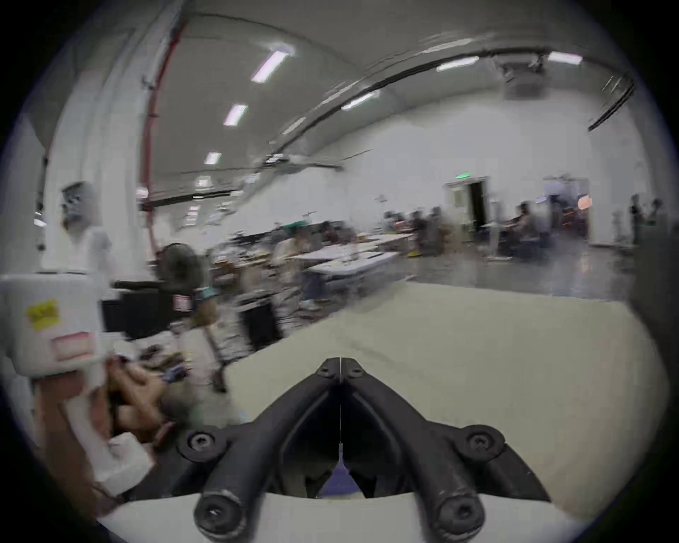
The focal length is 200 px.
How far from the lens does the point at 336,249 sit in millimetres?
2407

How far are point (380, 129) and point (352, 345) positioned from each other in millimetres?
8827

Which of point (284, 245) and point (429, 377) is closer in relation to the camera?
point (429, 377)

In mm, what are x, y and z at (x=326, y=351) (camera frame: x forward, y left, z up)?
(854, 58, -356)

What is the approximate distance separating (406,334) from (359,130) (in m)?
9.40

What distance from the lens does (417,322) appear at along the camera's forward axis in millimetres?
955

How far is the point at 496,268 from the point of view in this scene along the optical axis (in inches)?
115.56

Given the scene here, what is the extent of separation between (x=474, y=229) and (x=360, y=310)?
6515 millimetres

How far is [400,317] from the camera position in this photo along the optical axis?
1.05 metres

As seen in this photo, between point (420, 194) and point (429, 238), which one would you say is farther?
point (420, 194)

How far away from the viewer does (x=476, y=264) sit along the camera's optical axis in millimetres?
3375

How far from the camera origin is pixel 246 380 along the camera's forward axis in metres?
0.71

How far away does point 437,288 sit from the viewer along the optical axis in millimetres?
1357

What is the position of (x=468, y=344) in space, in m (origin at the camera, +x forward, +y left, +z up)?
(0.688, -0.534, -0.302)

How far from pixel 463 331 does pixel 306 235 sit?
7.669ft

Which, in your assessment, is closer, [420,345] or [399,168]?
[420,345]

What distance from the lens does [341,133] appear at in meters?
7.75

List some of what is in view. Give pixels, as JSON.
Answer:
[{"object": "shirt", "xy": [340, 483]}]
